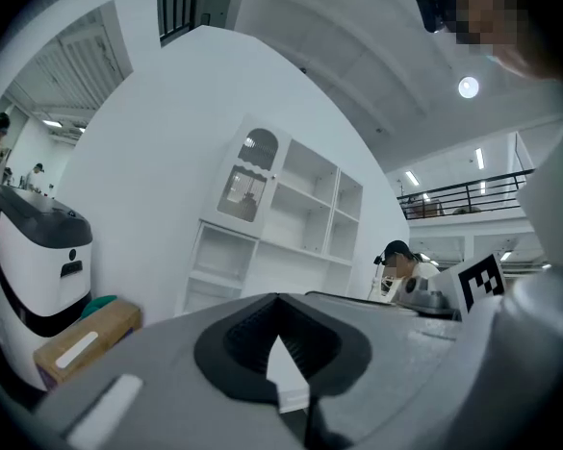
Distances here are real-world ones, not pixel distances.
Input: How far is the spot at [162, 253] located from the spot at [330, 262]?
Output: The distance of the spot at [162, 253] from the spot at [330, 262] is about 114.2 cm.
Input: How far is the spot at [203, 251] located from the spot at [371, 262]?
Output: The distance of the spot at [203, 251] from the spot at [371, 262] is about 151.7 cm.
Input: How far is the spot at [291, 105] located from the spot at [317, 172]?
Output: The distance of the spot at [291, 105] from the spot at [317, 172] is about 68.3 cm.
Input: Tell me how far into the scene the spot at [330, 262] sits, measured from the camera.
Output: From the lens, the spot at [330, 262] is about 110.4 cm away.
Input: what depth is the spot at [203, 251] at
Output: The picture puts the spot at [203, 251] at a depth of 76.8 cm.
